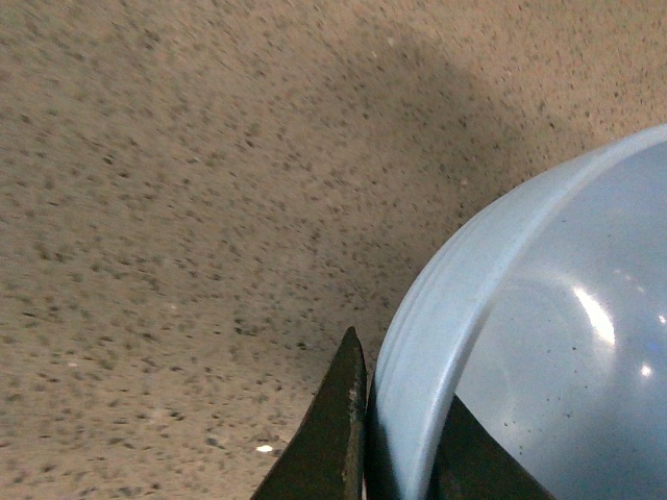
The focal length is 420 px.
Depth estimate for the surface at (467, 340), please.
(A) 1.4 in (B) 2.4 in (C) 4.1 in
B
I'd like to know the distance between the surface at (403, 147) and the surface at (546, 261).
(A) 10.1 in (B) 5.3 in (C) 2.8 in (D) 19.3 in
C
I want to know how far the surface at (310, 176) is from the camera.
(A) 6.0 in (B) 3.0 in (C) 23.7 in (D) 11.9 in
A
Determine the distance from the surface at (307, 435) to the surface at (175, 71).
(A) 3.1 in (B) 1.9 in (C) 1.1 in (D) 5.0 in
D
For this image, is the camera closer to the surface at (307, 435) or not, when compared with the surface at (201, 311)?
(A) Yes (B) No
A
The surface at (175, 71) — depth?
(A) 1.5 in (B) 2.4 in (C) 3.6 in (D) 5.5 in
D
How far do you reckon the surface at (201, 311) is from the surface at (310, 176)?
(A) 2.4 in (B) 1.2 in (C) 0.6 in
A
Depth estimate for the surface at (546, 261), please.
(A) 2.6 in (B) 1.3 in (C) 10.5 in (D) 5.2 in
D
